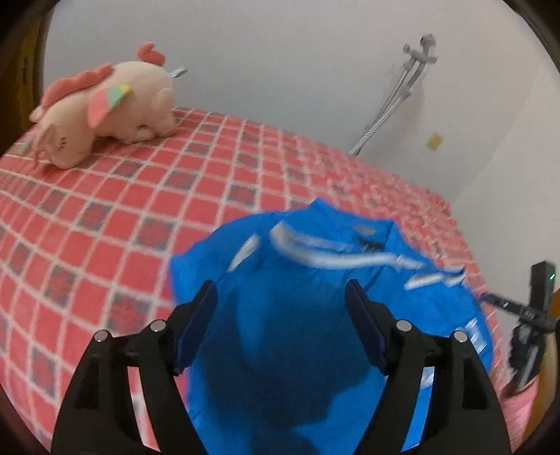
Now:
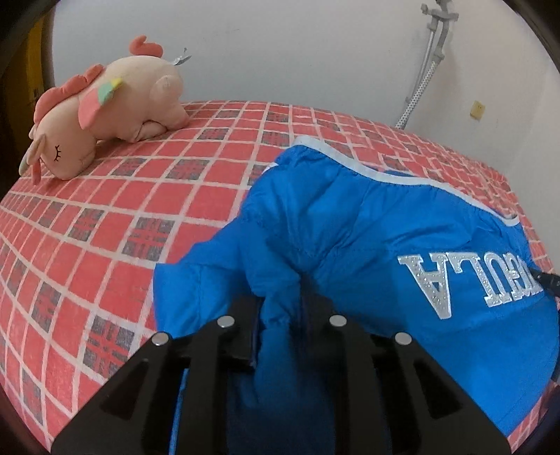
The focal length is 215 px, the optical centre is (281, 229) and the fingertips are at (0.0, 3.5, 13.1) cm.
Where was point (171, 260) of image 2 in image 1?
[177, 253]
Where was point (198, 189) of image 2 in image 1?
[191, 199]
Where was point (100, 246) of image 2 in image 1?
[113, 237]
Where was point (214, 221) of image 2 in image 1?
[205, 226]
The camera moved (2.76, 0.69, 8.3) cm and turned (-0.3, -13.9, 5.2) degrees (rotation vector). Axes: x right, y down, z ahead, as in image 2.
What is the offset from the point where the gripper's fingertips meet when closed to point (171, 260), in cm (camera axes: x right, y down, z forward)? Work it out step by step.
In image 1: (177, 253)
Lens distortion: large, but it mostly cancels out here
Corrected for the turn = (177, 253) rotated by (0.3, 13.9, -5.2) degrees = (238, 256)
Shift in x = 238 - 171 = 67 px
Pixels from centre = 238 - 281 = -43 px
Depth = (focal length * move right - pixels from centre * move ahead) / shift = (215 * 2.76 - (-43) * 8.3) / 67 = (593.4 - (-356.9)) / 67 = 950.3 / 67 = 14.2 cm
Right of the camera ≈ -8.1 cm
Down from the camera ≈ 2.3 cm
Offset = (right, down, depth) - fingertips = (-8.1, 2.3, 14.2) - (0.0, 3.5, 13.1) = (-8.1, -1.2, 1.1) cm
Is that point where the fingertips would close? no
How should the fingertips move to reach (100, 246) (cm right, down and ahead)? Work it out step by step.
In image 1: (113, 237)
Lens distortion: too large to triangulate
Depth by eye ≈ 14.3 cm
Right of the camera ≈ -16.4 cm
Down from the camera ≈ 1.5 cm
Offset = (right, down, depth) - fingertips = (-16.4, 1.5, 14.3) - (0.0, 3.5, 13.1) = (-16.4, -2.0, 1.2) cm
Is that point where the fingertips would close? no
